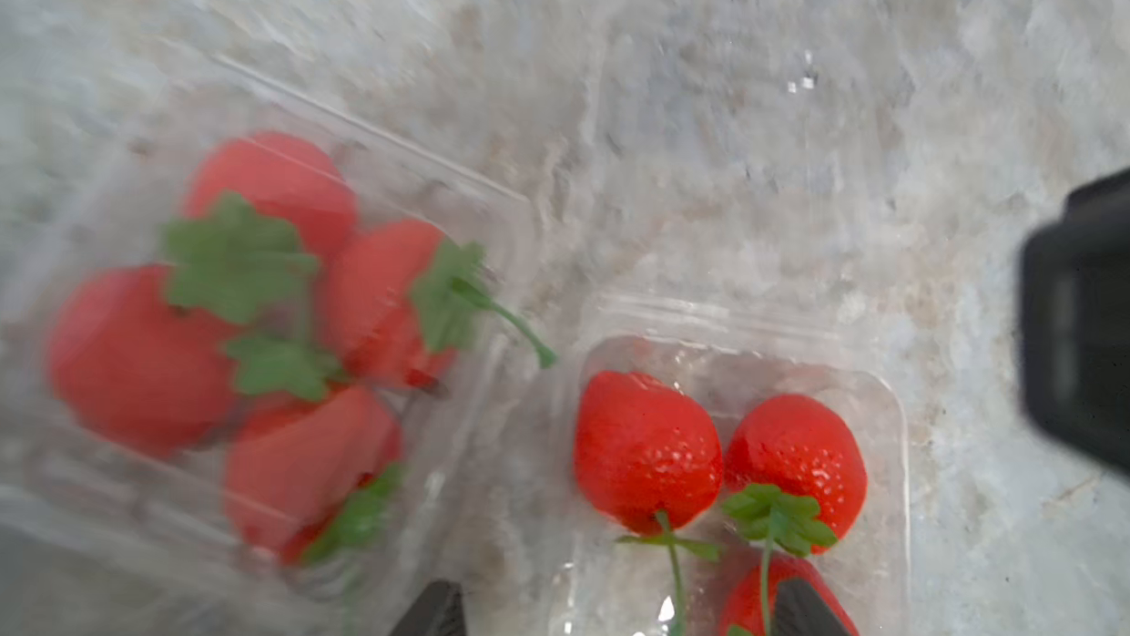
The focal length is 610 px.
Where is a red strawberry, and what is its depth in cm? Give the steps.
Location: (139, 368)
Endpoints: (69, 298), (216, 424)
Span in the image = √((216 − 69)² + (424 − 298)²) = 194 px
Real span ≈ 4.1 cm
Depth = focal length × real span ÷ span in the image = 610 × 4.1 ÷ 194 = 12.9 cm
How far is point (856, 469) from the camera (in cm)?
16.8
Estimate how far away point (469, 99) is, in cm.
20.4
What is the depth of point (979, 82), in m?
0.26
